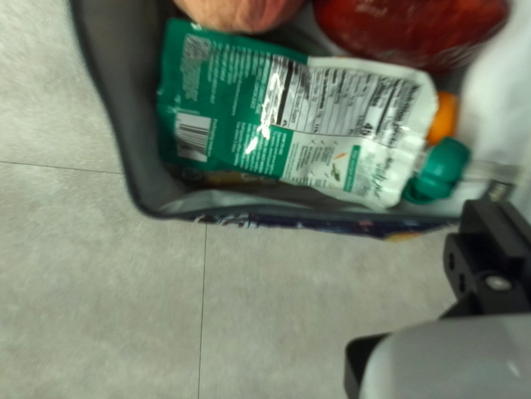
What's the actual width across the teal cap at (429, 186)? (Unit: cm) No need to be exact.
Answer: 2
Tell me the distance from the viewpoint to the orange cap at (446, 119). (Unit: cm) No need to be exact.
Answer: 22
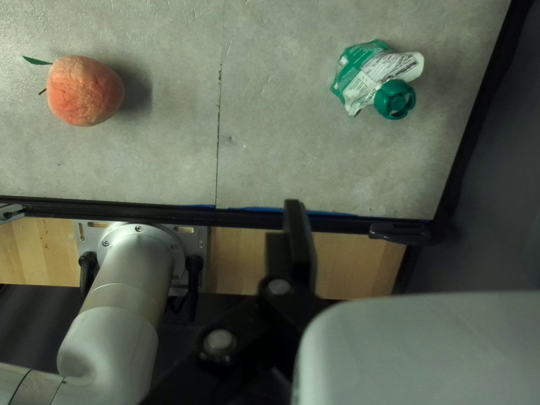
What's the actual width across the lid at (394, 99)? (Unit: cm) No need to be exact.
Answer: 3
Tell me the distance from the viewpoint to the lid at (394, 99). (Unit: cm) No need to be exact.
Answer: 32
